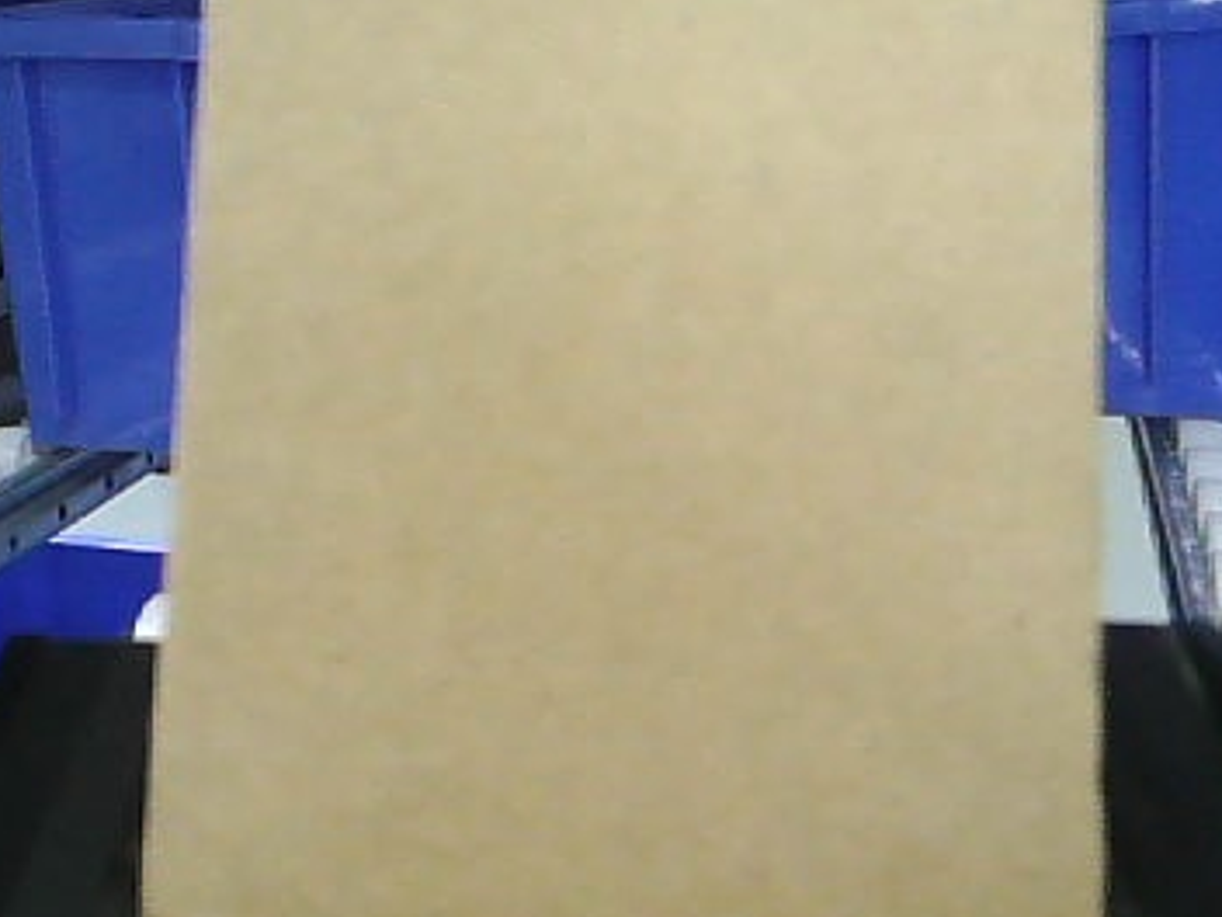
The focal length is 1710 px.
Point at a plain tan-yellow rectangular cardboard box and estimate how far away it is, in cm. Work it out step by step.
Position in the image: (630, 748)
Opposite edges: (192, 329), (1095, 329)
Size in pixels = 1095 - 192 = 903 px
Real size ≈ 4.4 cm
Distance = focal length × real size / size in pixels = 1710 × 4.4 / 903 = 8.3 cm
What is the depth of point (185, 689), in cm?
8.4
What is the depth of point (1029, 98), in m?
0.083
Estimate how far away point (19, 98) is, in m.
0.637
